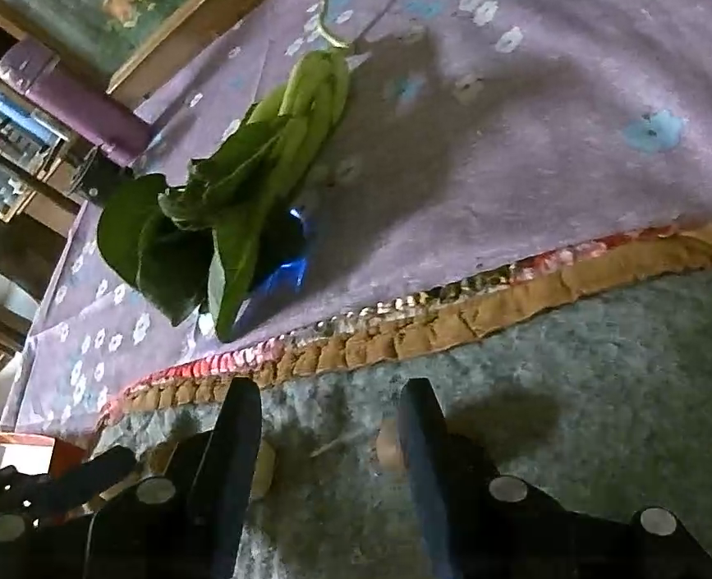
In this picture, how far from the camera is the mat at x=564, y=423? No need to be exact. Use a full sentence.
From the viewpoint of this photo, the mat at x=564, y=423 is 0.14m away.
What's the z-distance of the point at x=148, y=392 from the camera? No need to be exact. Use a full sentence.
From the look of it, the point at x=148, y=392 is 0.27m from the camera.
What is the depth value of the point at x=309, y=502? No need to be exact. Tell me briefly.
The depth of the point at x=309, y=502 is 0.18m.
